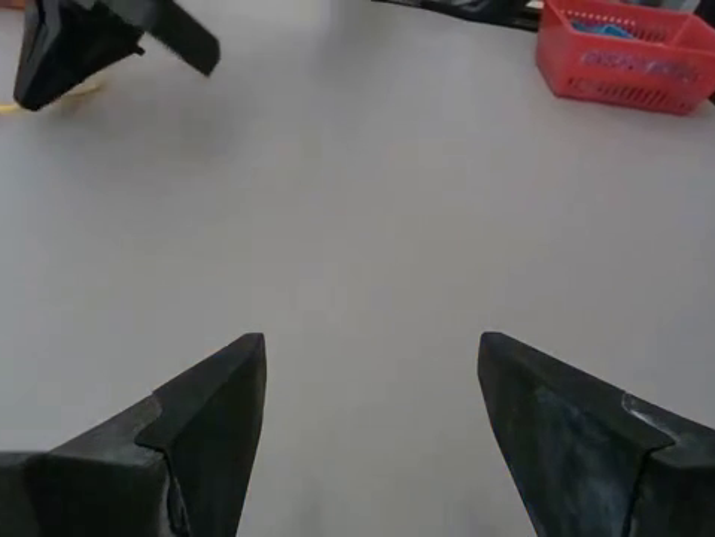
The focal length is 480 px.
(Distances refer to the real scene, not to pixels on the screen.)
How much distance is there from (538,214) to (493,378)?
0.232 metres

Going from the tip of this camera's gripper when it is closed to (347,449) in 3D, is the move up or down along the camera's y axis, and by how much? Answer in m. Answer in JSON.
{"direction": "down", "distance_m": 0.048}

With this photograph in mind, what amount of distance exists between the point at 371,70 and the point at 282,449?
0.344 m

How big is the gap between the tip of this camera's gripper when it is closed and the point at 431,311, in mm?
130

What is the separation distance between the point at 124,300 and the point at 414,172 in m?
0.195

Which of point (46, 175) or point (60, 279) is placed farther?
point (46, 175)

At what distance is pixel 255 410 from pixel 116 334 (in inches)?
5.17

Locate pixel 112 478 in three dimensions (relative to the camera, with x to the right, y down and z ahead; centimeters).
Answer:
(-2.4, 2.0, 4.5)

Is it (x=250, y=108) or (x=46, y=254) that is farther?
(x=250, y=108)

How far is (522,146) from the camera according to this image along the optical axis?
365 mm

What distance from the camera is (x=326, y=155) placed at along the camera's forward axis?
12.43 inches

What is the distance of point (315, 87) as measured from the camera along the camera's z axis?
38.2 cm

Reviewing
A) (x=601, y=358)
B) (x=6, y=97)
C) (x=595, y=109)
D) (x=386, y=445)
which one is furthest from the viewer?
(x=595, y=109)

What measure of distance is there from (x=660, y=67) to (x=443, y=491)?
1.327ft

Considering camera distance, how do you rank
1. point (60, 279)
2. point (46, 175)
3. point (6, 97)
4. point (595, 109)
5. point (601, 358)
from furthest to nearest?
point (595, 109) → point (6, 97) → point (46, 175) → point (601, 358) → point (60, 279)

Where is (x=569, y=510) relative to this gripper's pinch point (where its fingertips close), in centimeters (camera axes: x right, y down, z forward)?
(2.9, 1.7, -3.5)

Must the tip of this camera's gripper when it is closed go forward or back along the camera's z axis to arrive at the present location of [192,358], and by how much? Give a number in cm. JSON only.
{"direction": "forward", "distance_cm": 8.6}

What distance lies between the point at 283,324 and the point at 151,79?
0.248 meters

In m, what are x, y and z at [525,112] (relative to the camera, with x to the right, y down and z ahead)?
(0.138, -0.128, 0.408)

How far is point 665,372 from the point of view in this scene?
0.233m

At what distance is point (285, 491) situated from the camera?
16.6 cm

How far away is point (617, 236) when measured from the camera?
30.4 centimetres

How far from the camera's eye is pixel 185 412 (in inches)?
2.64

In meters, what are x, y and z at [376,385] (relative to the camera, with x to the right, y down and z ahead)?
(0.007, 0.049, 0.202)

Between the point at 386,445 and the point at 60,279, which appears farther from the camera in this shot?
the point at 60,279

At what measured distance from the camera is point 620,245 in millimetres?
298

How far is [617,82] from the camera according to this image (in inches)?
16.71
